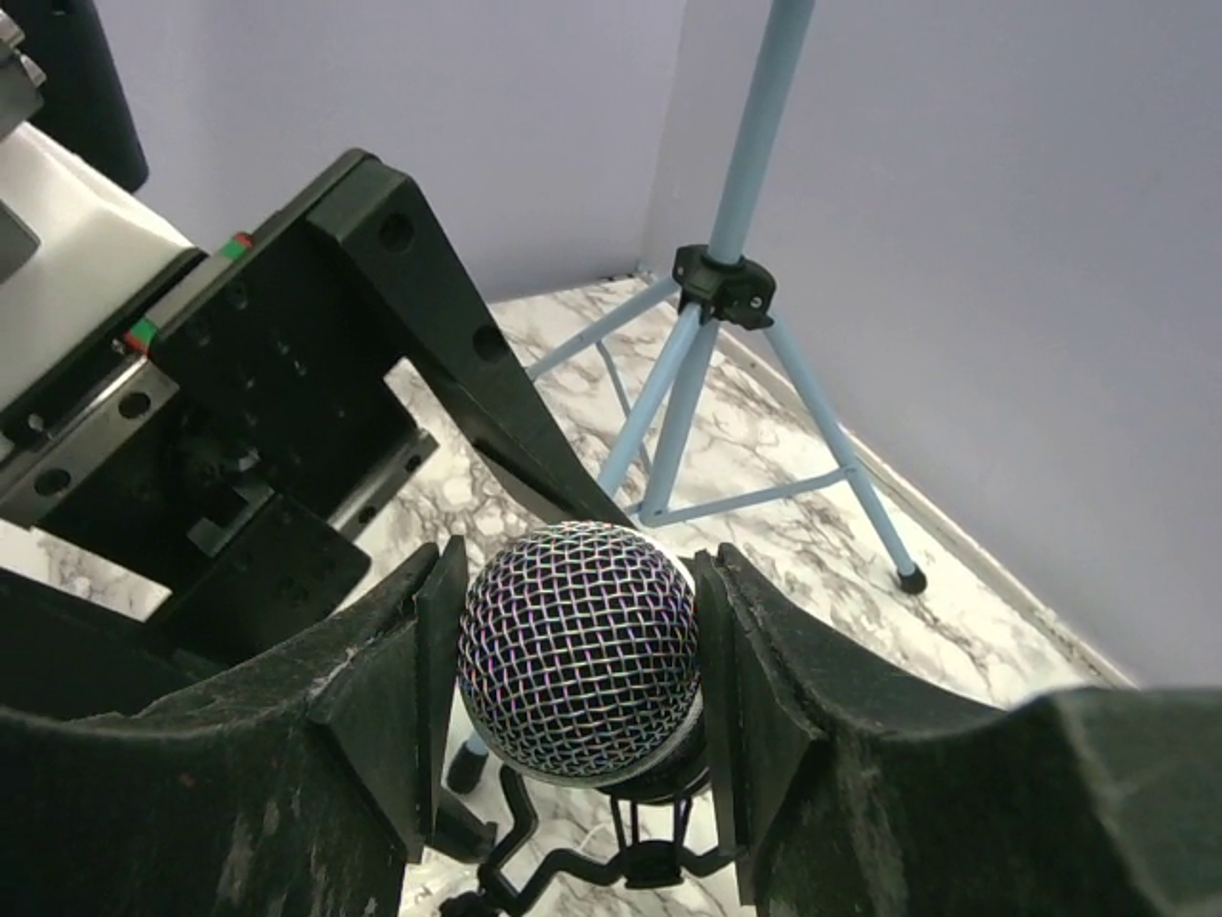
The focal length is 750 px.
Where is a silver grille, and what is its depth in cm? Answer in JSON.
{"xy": [579, 679], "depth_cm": 11.7}
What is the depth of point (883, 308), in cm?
68.6
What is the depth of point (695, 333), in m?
0.417
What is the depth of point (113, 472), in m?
0.151
